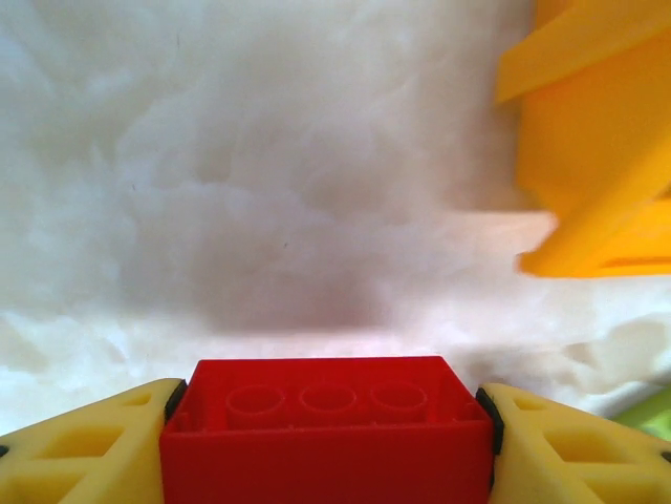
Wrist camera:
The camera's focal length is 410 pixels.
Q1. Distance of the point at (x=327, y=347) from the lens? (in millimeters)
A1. ~136mm

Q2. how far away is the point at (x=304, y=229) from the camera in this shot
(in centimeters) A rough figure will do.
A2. ~13cm

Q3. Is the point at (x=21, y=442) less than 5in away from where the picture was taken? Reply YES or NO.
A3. YES

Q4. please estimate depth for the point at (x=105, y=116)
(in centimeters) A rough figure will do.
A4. ~12cm

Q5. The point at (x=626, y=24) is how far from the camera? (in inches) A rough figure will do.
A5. ~3in

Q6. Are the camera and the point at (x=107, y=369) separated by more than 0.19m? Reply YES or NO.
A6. NO

